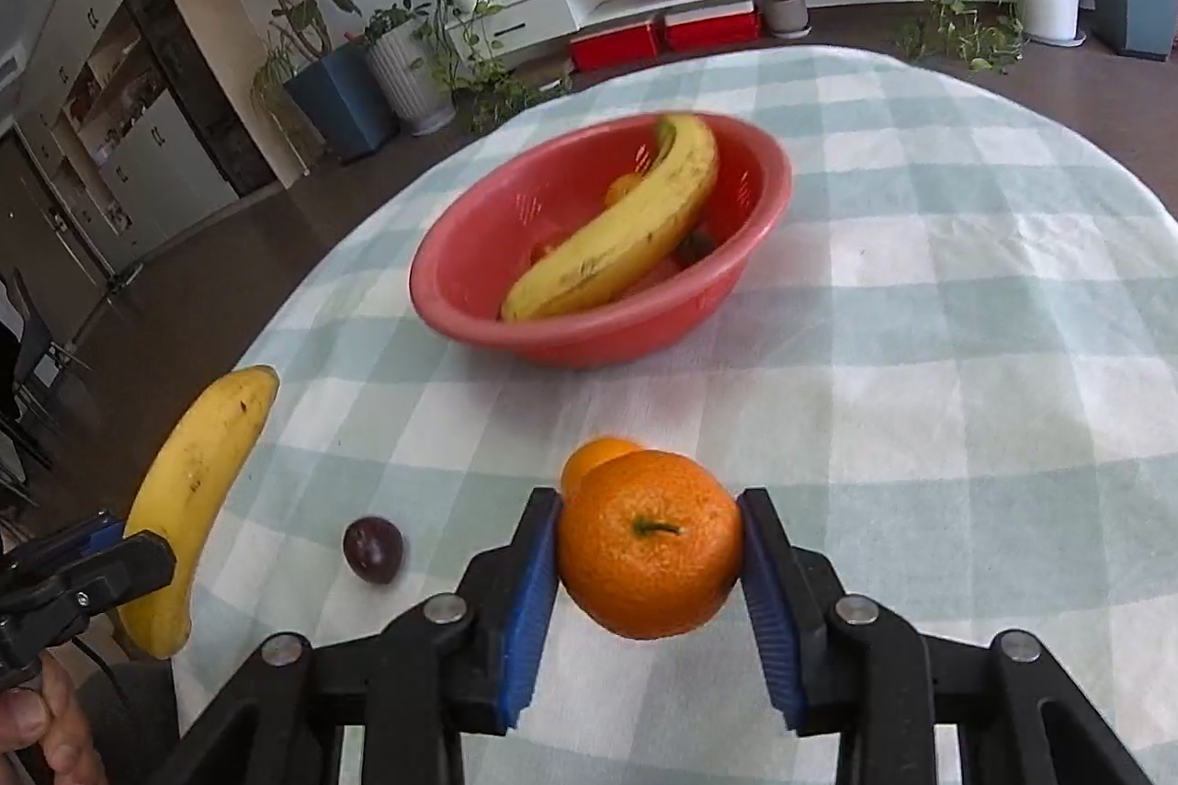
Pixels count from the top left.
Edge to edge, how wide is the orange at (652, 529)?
~37mm
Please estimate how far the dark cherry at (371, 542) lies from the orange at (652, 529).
~168mm
